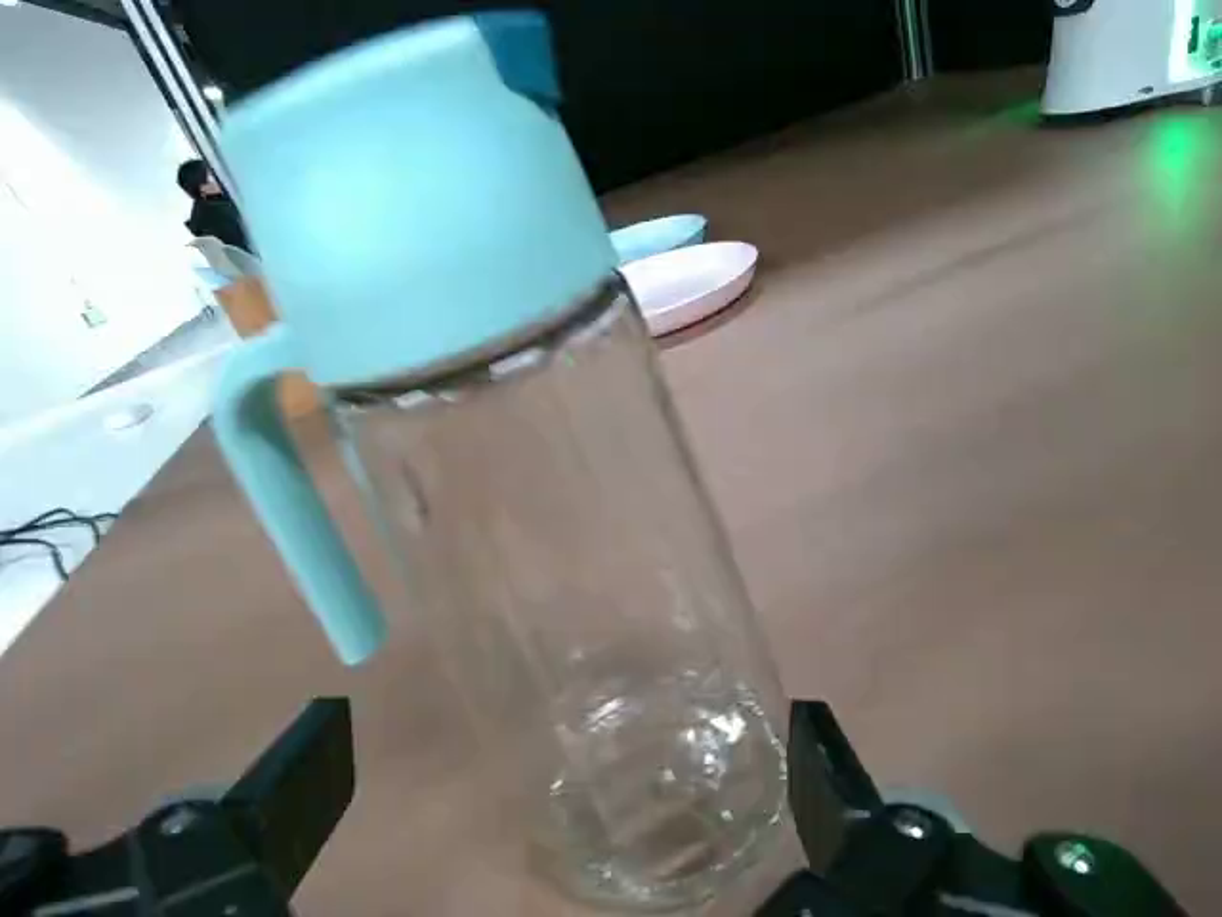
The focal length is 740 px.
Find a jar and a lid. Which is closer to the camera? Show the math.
Jar: at (571, 631), depth ≈ 15.1 cm
Lid: at (413, 191), depth ≈ 11.9 cm
Depths: 11.9 < 15.1
Closer to the camera: lid
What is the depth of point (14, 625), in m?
0.494
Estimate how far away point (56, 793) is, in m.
0.317
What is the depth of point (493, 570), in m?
0.146
